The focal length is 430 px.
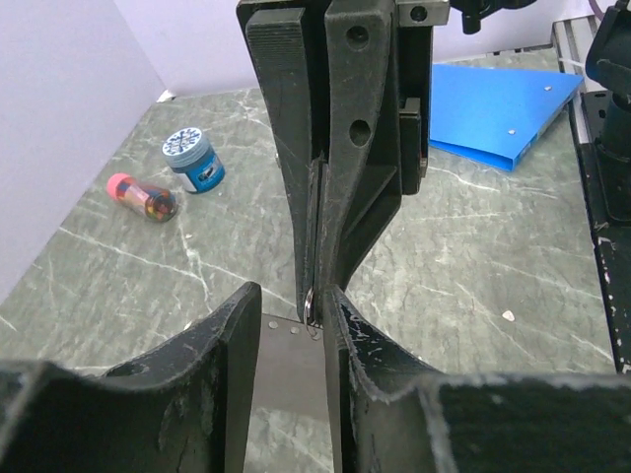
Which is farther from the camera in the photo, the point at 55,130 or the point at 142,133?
the point at 142,133

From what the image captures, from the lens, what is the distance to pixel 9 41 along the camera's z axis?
578 mm

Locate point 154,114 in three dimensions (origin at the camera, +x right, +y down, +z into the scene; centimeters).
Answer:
(-30.8, -23.2, 80.5)

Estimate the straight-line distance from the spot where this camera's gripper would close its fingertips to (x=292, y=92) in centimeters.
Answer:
7.4

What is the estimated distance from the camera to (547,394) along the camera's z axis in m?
0.033

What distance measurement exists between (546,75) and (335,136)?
489 millimetres

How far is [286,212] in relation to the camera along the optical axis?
52.9 centimetres

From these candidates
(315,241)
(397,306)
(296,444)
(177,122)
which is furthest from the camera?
(177,122)

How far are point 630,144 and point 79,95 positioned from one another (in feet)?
2.481

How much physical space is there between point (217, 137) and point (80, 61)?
258mm

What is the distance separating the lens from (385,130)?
0.596ft

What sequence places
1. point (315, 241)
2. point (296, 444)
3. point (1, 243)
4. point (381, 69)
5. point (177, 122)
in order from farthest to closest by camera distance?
point (177, 122) → point (1, 243) → point (296, 444) → point (315, 241) → point (381, 69)

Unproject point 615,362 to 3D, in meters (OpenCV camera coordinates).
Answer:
(0.228, 0.096, 0.323)

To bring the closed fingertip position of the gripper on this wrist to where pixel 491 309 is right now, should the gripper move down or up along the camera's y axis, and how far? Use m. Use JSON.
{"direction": "down", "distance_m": 0.046}

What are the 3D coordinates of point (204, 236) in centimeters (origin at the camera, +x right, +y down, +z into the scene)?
(-14.2, 0.1, 54.3)

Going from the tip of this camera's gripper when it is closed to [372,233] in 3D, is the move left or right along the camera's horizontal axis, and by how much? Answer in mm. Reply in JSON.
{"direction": "right", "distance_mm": 35}

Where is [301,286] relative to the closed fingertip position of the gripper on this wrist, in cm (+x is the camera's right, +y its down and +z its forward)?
(0.3, 0.2, 2.7)

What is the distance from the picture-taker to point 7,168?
0.580 metres

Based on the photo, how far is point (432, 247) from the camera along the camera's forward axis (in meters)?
0.436

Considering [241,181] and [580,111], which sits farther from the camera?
[241,181]

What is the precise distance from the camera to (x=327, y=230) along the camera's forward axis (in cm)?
16.9

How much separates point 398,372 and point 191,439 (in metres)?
0.035

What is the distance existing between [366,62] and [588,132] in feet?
1.421

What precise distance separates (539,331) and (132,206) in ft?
1.689

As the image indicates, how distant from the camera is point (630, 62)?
1.139 feet

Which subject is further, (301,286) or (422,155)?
(422,155)

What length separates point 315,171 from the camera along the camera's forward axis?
0.557ft
